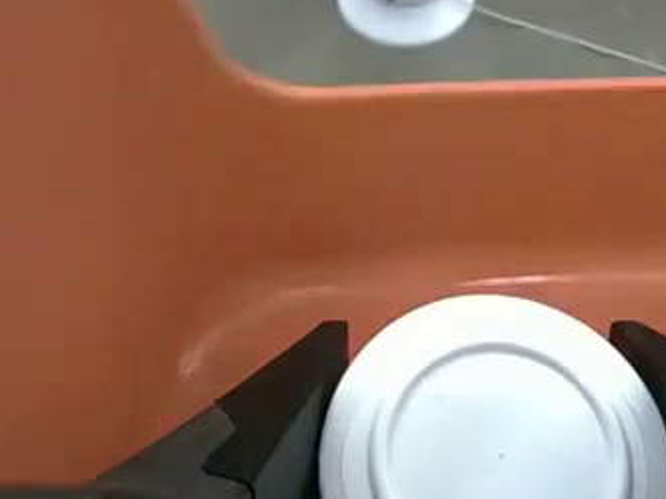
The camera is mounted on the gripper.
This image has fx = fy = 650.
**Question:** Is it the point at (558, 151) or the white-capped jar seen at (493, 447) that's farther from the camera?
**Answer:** The point at (558, 151)

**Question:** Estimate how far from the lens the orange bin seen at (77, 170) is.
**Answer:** Approximately 5.7 inches

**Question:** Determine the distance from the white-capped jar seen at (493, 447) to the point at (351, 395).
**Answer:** Approximately 0.7 inches

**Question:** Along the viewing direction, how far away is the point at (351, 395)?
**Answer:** Approximately 3.3 inches

